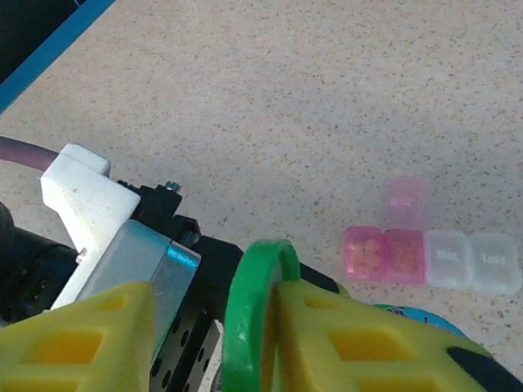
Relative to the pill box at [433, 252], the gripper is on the left.
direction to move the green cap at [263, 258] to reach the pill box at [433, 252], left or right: right
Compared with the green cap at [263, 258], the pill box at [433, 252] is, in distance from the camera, farther.
